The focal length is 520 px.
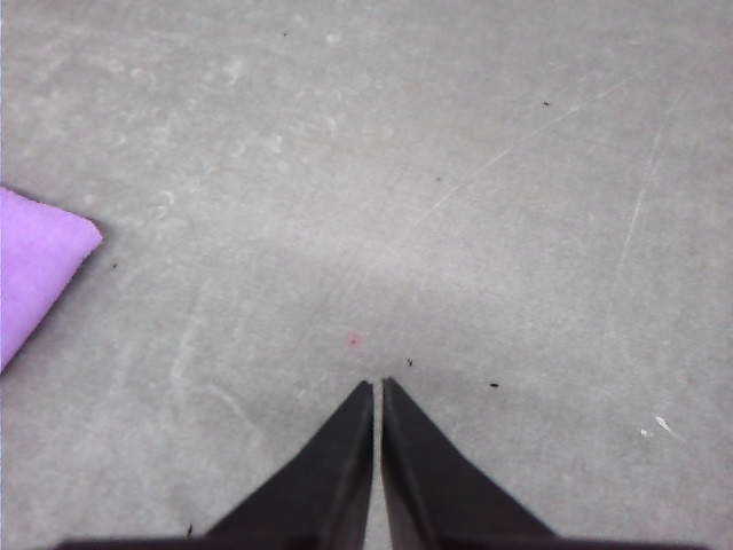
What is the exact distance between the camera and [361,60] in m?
0.432

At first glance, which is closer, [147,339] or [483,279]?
[147,339]

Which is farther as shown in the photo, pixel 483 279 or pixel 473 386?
pixel 483 279

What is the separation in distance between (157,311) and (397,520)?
26.3 centimetres

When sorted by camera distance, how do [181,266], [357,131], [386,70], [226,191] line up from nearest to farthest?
1. [181,266]
2. [226,191]
3. [357,131]
4. [386,70]

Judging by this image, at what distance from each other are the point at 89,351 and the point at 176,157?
14.7 centimetres

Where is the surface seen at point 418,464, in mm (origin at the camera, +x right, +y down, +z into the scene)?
(7, 31, 84)

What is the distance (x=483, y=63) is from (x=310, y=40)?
14.8cm

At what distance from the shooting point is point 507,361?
0.325m

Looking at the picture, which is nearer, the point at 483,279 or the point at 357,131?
the point at 483,279

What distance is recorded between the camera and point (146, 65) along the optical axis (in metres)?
0.407

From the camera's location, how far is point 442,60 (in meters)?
0.442

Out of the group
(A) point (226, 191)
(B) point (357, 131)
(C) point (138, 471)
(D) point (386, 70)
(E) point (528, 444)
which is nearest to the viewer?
(C) point (138, 471)

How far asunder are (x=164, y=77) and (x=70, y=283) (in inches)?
7.10

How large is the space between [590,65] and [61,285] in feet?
1.458

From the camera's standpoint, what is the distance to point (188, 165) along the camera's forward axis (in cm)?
36.8

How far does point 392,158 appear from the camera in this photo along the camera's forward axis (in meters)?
0.389

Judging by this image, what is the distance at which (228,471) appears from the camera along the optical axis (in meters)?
0.282

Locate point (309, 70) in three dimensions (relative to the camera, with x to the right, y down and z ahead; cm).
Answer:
(-5.4, -16.5, 42.2)

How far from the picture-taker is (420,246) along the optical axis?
35.7 centimetres

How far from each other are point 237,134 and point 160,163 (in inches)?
2.29

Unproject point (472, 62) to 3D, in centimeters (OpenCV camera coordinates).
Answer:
(8.2, -18.0, 44.4)

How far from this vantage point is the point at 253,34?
43.4 centimetres
